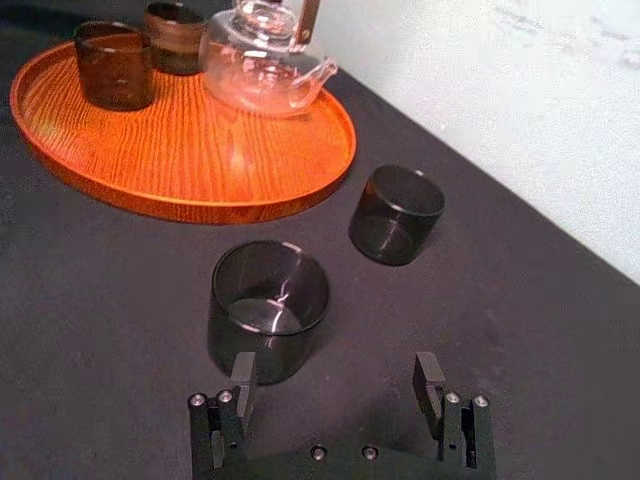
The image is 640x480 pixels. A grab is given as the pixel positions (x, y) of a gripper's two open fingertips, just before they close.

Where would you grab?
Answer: [[349, 193], [441, 238]]

